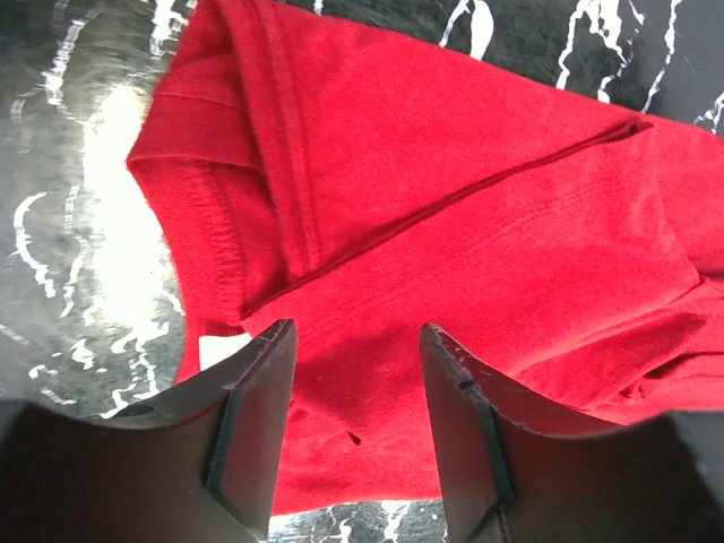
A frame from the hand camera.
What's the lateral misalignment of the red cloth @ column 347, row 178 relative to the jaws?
0.5 centimeters to the left

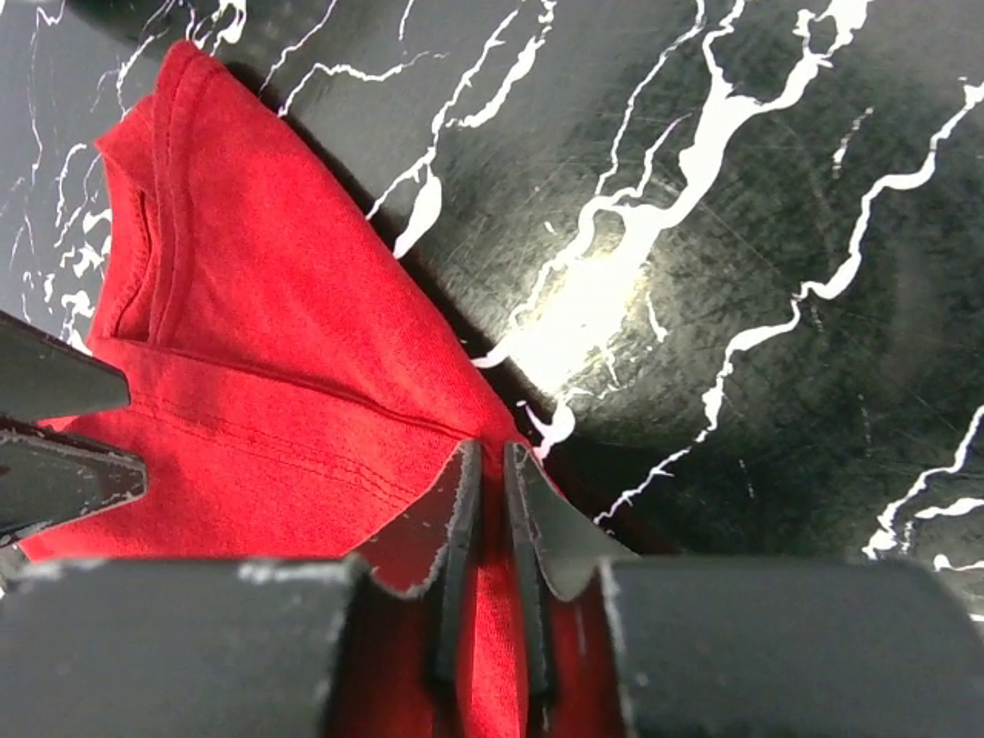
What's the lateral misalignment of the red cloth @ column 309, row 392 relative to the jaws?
5.4 centimeters to the left

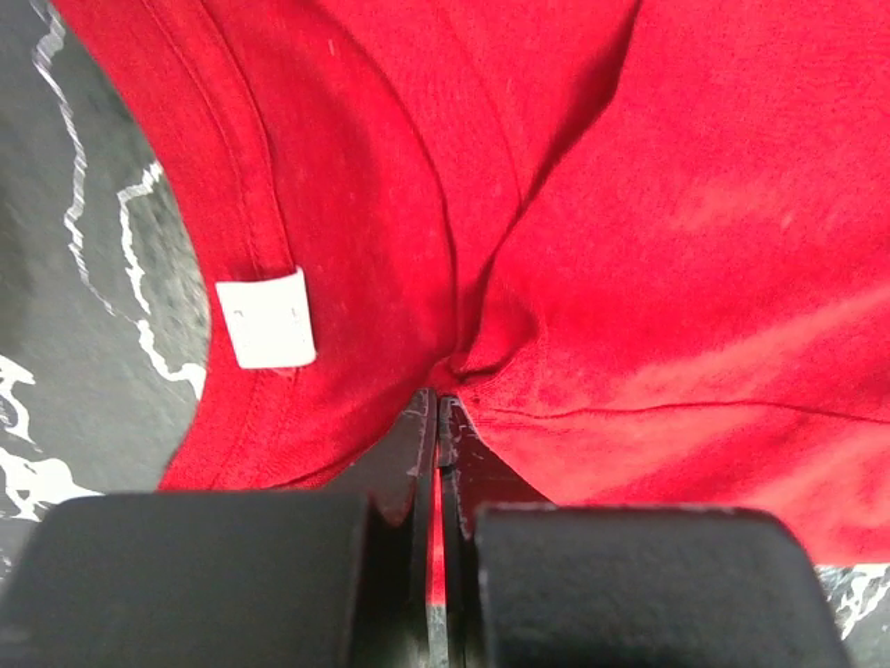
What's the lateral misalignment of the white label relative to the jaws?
4.4 centimeters to the left

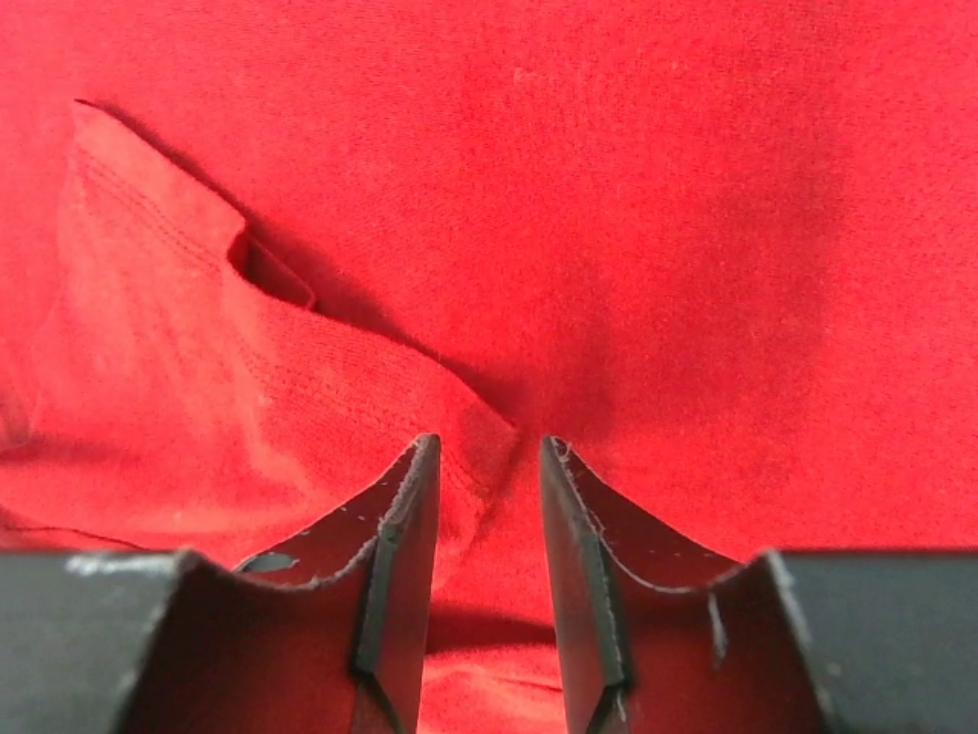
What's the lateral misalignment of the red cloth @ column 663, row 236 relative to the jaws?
3.9 centimeters to the right

